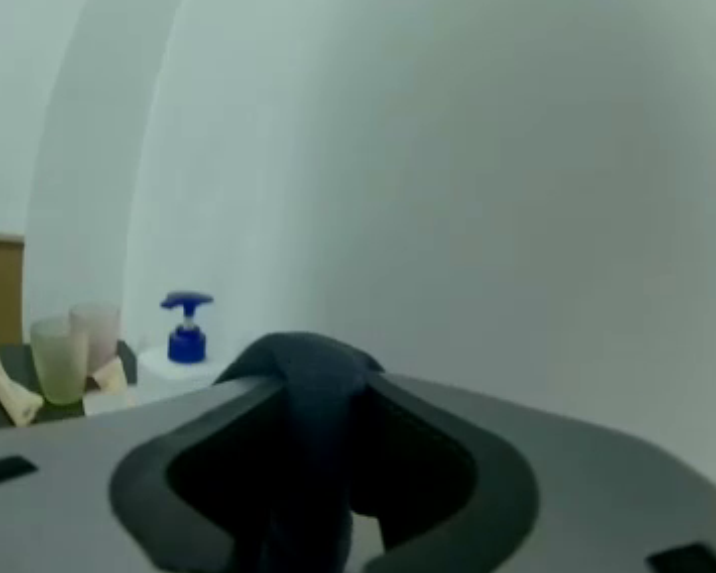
[request] Give me the depth of the spot at [414, 37].
[reply] Approximately 16.1 cm.
[request] Give the 3D distance separating the spot at [190, 241] and the spot at [414, 37].
[reply] About 32.6 cm, straight-line.
[request] Okay, how far behind the spot at [541, 69] does the spot at [208, 366] sit?
[reply] The spot at [208, 366] is 9.6 cm farther back.
[request] What distance is the spot at [396, 273] from the camera at?
[reply] Close to 18.2 cm.
[request] Determine the distance from the spot at [208, 366] to the spot at [259, 269].
[reply] Just about 9.1 cm.
[request] how far away is the spot at [396, 273] from the spot at [541, 69]
[reply] It's about 13.9 cm.
[request] Of the spot at [190, 241] and the spot at [581, 358], which sits deeper in the scene?
[reply] The spot at [190, 241], I'd say.
[request] Range to the spot at [259, 269]?
[reply] Close to 25.8 cm.
